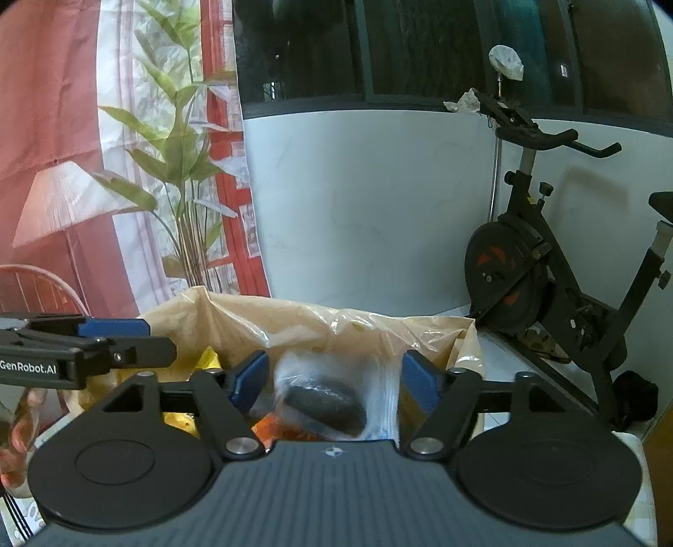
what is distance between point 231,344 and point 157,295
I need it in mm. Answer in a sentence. A string stretched from point 231,344 to point 157,295 would measure 414 mm.
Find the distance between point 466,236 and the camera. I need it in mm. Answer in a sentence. The depth of point 466,236 is 1421 mm.
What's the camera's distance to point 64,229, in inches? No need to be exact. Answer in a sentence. In this image, the depth of point 64,229 is roughly 16 in.
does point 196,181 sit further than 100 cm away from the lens No
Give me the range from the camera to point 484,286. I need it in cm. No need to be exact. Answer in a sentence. Along the camera's viewing axis, point 484,286 is 125 cm out.
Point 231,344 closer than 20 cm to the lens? No
